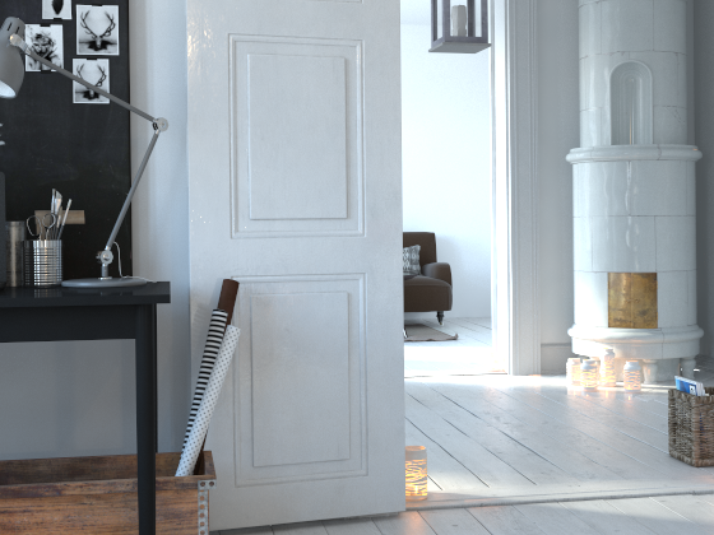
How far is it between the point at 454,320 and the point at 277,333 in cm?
730

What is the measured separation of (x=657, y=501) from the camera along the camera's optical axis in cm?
371

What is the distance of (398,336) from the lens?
3526 mm

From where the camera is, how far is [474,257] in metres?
10.9

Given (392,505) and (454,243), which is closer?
(392,505)

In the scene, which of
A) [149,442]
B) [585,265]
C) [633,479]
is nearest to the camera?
[149,442]

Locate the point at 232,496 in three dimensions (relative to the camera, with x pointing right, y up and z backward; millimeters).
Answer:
(-367, -677, -3378)

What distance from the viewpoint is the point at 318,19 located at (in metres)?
3.41

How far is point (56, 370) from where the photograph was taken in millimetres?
3436

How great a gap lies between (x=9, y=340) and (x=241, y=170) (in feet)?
3.06

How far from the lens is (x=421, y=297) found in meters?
9.79

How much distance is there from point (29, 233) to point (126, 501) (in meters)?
0.91

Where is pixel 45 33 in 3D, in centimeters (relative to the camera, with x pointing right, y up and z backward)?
(-92, 69, -334)

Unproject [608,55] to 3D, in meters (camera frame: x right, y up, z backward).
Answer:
(1.43, 1.21, -6.36)

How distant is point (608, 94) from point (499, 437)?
2.44 meters

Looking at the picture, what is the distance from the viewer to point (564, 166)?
6.84m

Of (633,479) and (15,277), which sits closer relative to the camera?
(15,277)

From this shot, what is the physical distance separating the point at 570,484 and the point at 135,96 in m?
1.96

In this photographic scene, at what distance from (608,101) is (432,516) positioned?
3.50 metres

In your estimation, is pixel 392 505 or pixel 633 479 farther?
pixel 633 479

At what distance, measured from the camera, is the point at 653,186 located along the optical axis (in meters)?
6.27

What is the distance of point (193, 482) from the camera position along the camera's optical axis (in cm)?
290

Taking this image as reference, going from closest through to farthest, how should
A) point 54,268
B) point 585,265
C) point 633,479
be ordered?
1. point 54,268
2. point 633,479
3. point 585,265
